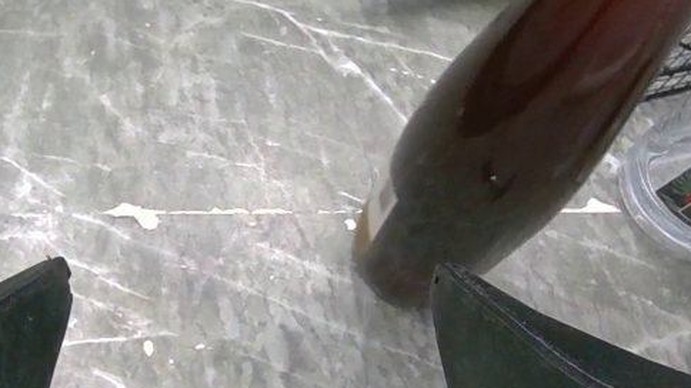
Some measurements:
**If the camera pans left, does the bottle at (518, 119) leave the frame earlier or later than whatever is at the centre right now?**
earlier

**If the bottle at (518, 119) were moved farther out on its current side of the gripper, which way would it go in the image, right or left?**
right

